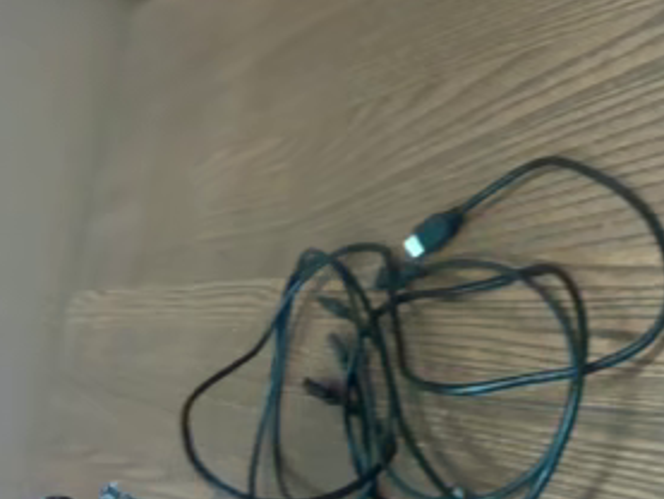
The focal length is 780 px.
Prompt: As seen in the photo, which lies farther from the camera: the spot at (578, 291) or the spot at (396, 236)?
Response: The spot at (396, 236) is deeper.

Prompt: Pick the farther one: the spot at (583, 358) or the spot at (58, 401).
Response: The spot at (58, 401) is deeper.

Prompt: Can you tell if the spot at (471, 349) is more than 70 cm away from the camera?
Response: No.

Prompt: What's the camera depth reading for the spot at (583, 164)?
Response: It's roughly 37.7 cm from the lens.

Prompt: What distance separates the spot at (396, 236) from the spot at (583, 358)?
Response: approx 17.5 cm

